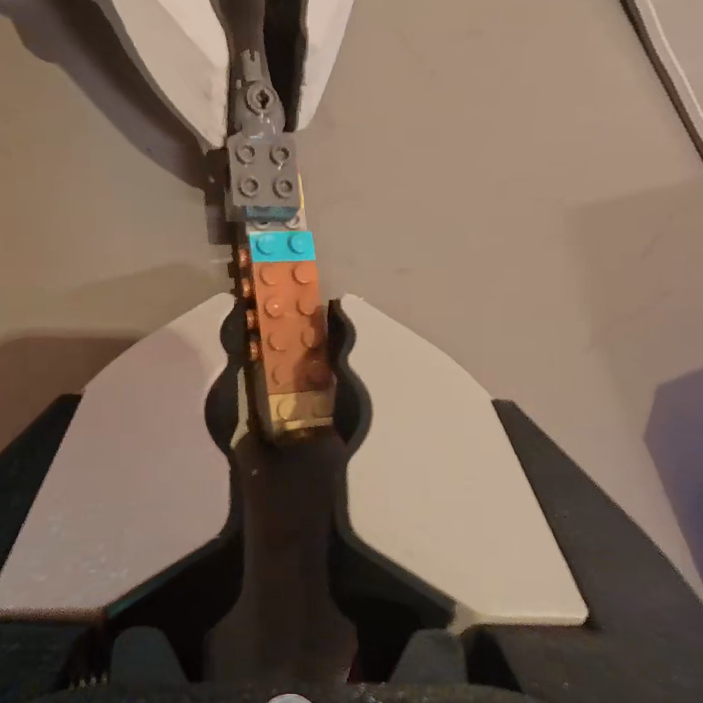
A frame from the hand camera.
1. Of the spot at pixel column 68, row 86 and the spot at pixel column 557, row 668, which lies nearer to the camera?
The spot at pixel column 557, row 668.
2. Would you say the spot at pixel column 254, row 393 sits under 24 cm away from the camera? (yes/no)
Yes.
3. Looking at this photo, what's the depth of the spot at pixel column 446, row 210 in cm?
About 17.6 cm.
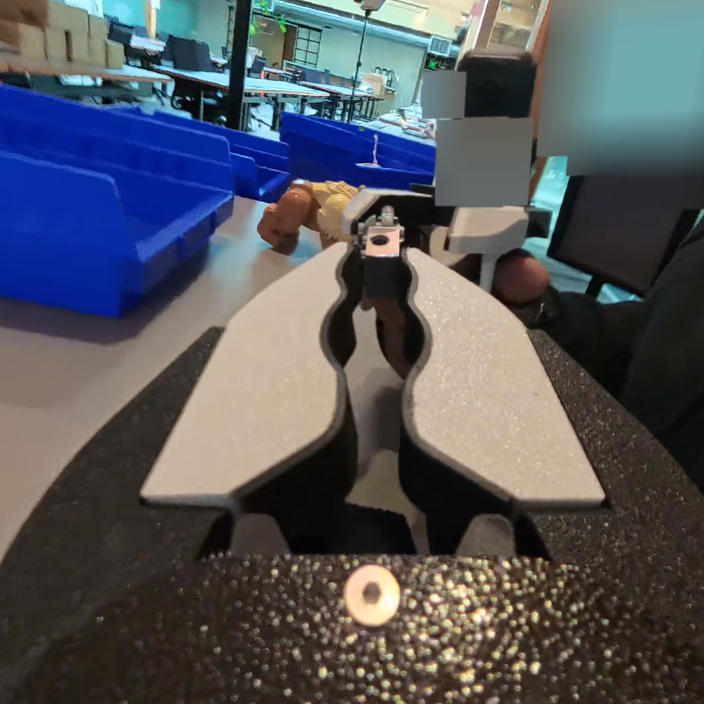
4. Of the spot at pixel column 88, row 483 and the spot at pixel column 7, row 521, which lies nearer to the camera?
The spot at pixel column 88, row 483.
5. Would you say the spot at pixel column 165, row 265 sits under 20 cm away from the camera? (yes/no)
No.
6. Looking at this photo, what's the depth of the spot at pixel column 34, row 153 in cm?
About 43.8 cm.
